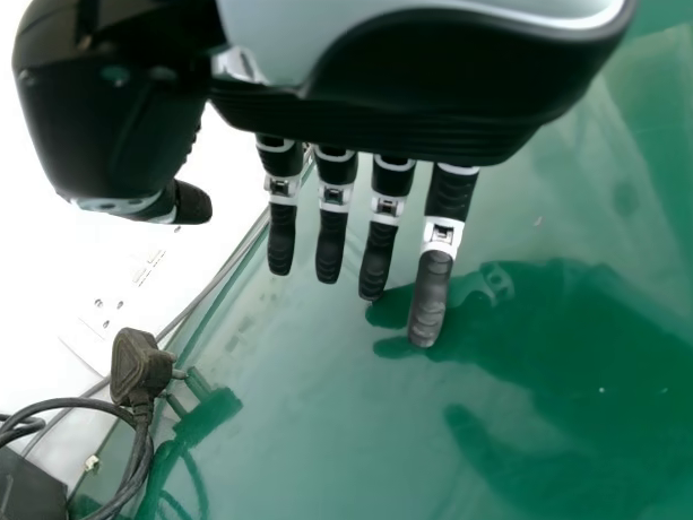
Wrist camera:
> What's the range from the camera to the spot at pixel (113, 396)? Tell me briefly.
Depth: 20.6cm.
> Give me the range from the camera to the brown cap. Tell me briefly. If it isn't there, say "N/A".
N/A
> The black plug is it farther from camera than the spot at pixel (106, 432)? (Y/N)
If it isn't there, say "N/A".
N
